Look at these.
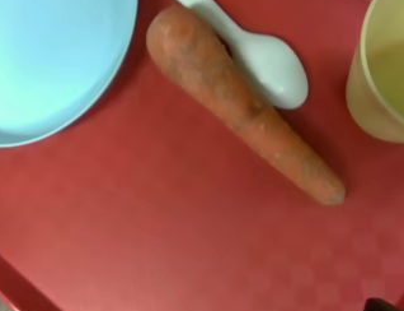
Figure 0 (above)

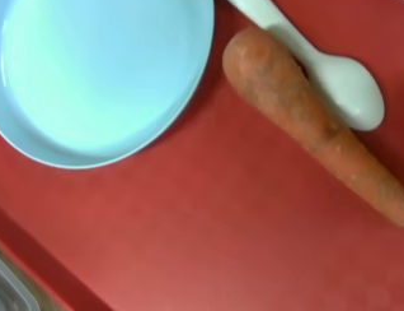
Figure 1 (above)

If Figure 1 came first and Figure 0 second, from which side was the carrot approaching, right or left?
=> right
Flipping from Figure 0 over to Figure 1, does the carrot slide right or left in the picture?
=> right
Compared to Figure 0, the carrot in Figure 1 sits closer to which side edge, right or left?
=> right
